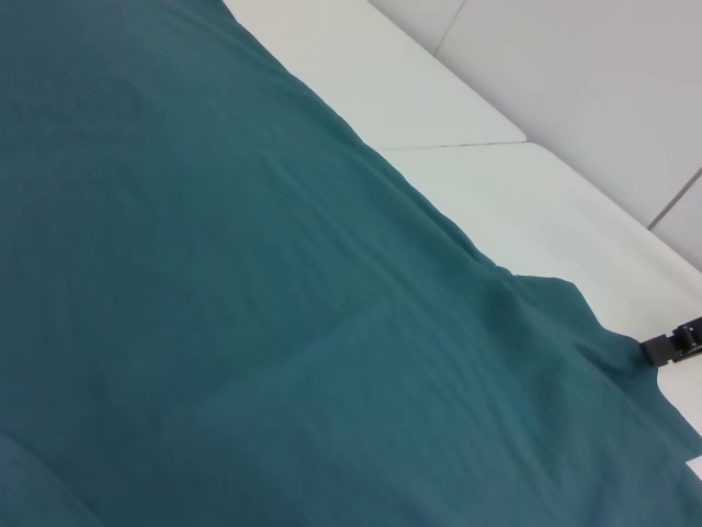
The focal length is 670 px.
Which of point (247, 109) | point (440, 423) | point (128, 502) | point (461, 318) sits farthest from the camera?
point (247, 109)

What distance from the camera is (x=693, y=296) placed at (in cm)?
69.9

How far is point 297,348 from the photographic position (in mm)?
363

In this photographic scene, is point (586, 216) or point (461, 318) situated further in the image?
point (586, 216)

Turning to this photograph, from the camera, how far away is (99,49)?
0.505 m

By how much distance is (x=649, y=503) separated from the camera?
0.400m

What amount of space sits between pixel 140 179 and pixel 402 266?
0.185 meters

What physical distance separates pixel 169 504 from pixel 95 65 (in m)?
0.345

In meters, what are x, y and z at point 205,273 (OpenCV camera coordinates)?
(-0.077, 0.003, 0.374)

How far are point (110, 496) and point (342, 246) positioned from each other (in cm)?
24.4

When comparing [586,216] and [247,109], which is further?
[586,216]

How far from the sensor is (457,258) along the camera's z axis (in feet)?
1.688

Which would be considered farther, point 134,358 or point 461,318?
point 461,318

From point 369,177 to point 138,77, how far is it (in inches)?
7.62

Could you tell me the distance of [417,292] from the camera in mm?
459

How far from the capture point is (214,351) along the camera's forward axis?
0.334 metres

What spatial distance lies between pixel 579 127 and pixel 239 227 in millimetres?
567

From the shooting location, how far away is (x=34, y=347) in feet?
0.950

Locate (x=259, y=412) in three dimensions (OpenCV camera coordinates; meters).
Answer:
(-0.040, 0.069, 0.318)

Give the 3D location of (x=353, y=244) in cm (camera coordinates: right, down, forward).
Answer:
(0.7, -1.7, 46.8)

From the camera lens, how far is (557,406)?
0.427 meters

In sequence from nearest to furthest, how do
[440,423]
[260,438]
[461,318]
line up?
1. [260,438]
2. [440,423]
3. [461,318]

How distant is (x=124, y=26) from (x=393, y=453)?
0.416m
